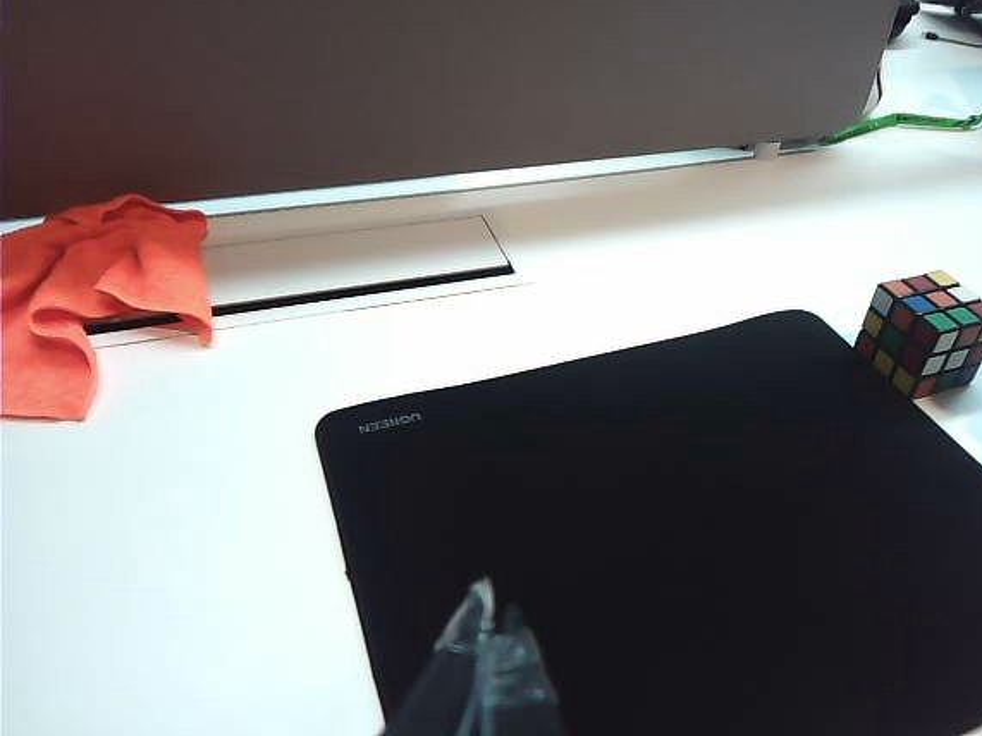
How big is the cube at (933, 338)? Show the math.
Real size: about 8.1 cm
Opposite edges: (873, 300), (979, 367)
Apparent size = sqrt((979 - 873)^2 + (367 - 300)^2) = 125 px
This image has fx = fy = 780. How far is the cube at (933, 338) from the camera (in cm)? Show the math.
Depth = focal length * real size / apparent size = 780 * 8.1 / 125 = 50.5 cm
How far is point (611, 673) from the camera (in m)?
0.347
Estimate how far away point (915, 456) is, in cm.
47.0
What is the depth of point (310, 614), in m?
0.363
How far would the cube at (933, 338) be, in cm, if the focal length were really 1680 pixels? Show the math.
Depth = focal length * real size / apparent size = 1680 * 8.1 / 125 = 108.9 cm
